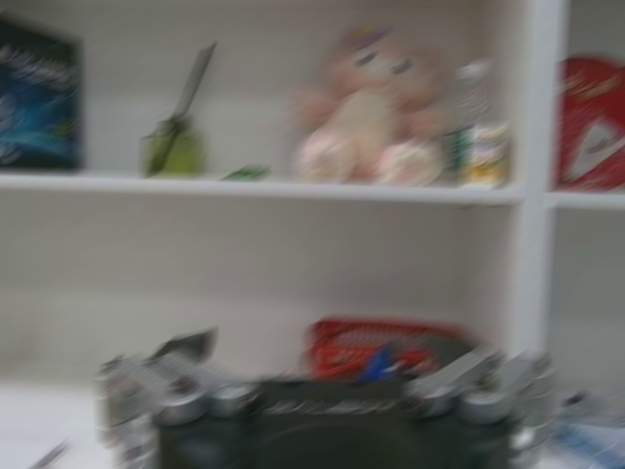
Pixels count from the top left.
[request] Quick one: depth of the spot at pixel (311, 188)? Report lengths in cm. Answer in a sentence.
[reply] From where the picture was taken, the spot at pixel (311, 188) is about 57.2 centimetres away.
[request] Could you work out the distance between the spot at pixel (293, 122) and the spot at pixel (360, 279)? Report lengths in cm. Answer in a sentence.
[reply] The real-world distance between the spot at pixel (293, 122) and the spot at pixel (360, 279) is approximately 30.4 centimetres.
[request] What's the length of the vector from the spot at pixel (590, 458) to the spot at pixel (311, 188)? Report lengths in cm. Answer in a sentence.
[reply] The vector from the spot at pixel (590, 458) to the spot at pixel (311, 188) has a length of 48.0 centimetres.
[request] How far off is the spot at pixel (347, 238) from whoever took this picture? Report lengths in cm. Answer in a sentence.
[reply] The photo places the spot at pixel (347, 238) at a depth of 81.0 centimetres.
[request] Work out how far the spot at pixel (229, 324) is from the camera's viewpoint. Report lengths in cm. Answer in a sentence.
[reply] The depth of the spot at pixel (229, 324) is 82.9 centimetres.
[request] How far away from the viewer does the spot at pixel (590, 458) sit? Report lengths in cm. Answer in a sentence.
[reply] The photo places the spot at pixel (590, 458) at a depth of 56.5 centimetres.
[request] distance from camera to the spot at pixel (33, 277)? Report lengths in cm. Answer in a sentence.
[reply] The depth of the spot at pixel (33, 277) is 84.9 centimetres.
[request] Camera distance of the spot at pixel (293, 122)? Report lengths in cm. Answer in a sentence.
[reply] Seen from the camera, the spot at pixel (293, 122) lies at a depth of 80.2 centimetres.
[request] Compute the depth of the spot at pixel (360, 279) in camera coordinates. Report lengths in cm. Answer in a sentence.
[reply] From the viewpoint of this photo, the spot at pixel (360, 279) is 81.3 centimetres away.
